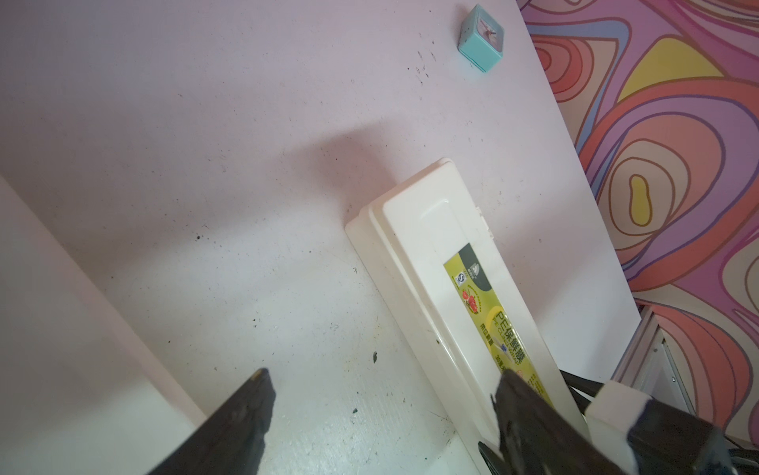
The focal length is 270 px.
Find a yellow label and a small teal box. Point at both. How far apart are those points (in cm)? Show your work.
Yellow label: pixel (478, 295), depth ≈ 20.8 cm
Small teal box: pixel (480, 42), depth ≈ 36.9 cm
Offset across the image ≈ 30.2 cm
Depth offset = 36.9 − 20.8 = 16.1 cm
Straight-line distance = √(offset across the image² + depth offset²) = √(30.2² + 16.1²) = 34.2 cm
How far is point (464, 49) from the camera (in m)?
0.382
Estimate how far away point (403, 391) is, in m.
0.258
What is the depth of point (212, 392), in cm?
18.9
